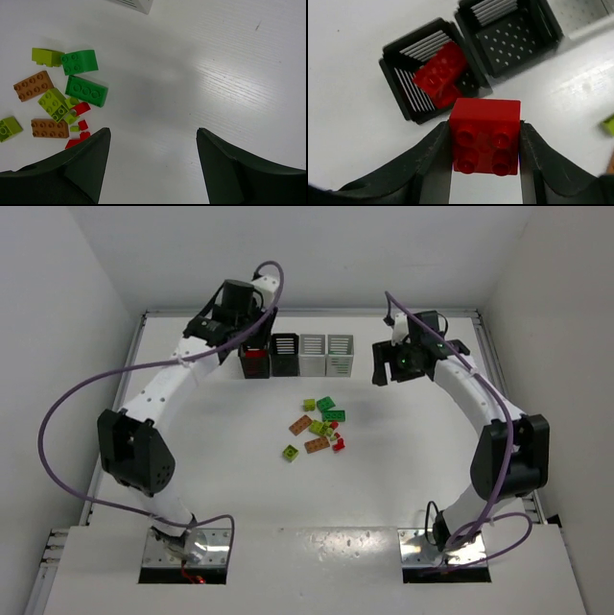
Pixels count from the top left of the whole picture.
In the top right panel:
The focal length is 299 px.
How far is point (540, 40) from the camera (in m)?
0.39
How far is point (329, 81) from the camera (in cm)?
41.0
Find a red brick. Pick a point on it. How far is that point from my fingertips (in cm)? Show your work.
Where the fingertips would meet: at (485, 128), depth ≈ 14.9 cm
Red brick: at (485, 135), depth ≈ 13.4 cm
Ahead = object depth - fingertip depth = 13.4 - 14.9 = -1.5 cm
Right of the fingertips ≈ 0.1 cm
Down from the fingertips ≈ 0.2 cm
Straight-line distance = √(ahead² + right² + down²) = √((-1.5)² + 0.1² + 0.2²) = 1.5 cm
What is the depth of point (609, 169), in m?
0.36
